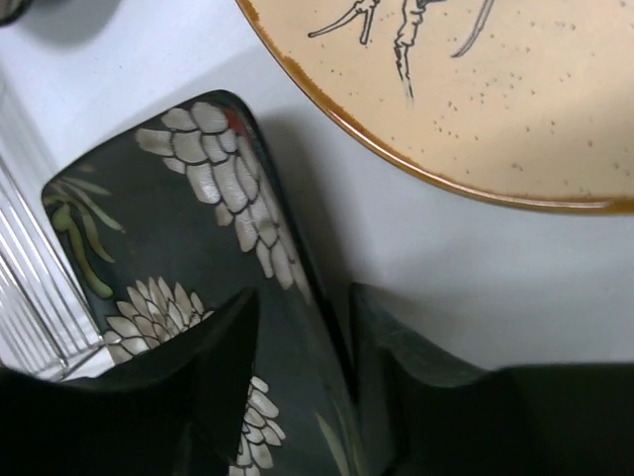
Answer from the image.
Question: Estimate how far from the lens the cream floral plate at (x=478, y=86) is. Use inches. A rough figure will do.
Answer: 4 in.

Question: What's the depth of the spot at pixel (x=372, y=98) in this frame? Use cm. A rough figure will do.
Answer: 10 cm.

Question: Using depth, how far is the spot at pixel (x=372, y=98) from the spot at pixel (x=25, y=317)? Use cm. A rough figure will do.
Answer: 48 cm.

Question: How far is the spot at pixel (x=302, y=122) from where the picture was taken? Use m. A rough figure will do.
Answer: 0.14 m.

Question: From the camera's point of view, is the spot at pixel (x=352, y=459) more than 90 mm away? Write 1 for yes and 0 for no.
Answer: 1

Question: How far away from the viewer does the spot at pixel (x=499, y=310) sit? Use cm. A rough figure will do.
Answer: 12 cm.

